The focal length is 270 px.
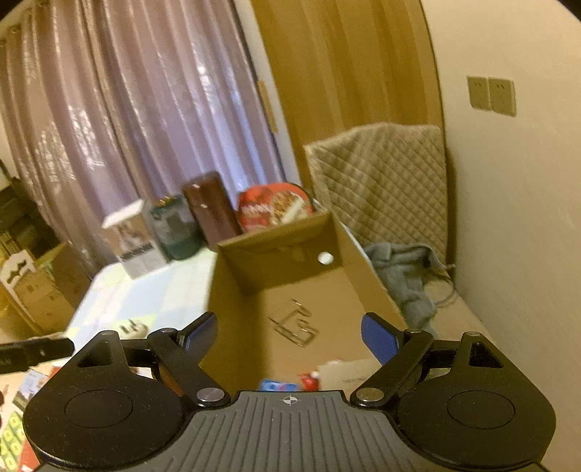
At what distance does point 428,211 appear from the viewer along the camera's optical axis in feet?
2.525

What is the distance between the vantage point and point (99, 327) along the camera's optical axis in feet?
1.895

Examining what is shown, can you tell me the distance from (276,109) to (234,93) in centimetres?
73.7

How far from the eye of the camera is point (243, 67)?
1.223 meters

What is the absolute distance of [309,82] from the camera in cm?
62.5

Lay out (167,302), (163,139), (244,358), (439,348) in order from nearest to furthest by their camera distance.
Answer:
(439,348)
(244,358)
(167,302)
(163,139)

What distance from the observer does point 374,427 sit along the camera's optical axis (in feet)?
0.151

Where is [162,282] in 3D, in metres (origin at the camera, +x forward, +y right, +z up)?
(0.673, -0.337, -0.083)

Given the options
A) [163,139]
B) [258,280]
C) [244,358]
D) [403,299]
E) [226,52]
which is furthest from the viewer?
[163,139]

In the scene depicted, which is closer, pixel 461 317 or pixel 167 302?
pixel 167 302

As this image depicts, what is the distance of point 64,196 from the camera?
141.4cm

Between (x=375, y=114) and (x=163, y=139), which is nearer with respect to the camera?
(x=375, y=114)

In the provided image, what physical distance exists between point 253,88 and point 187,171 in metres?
0.625

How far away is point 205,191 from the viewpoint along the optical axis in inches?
25.61

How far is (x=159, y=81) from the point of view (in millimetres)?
1202

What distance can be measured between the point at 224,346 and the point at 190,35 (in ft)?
5.106

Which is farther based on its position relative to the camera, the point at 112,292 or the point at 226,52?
the point at 226,52

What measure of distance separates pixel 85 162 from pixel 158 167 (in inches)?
22.19

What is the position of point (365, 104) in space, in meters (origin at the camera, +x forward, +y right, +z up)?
(0.670, 0.217, 0.415)

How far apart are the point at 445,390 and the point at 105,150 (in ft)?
6.165

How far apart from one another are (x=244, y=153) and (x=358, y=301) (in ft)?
4.259

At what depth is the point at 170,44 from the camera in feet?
3.616

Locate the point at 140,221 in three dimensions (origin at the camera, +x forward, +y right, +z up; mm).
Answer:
(656, -398, 81)
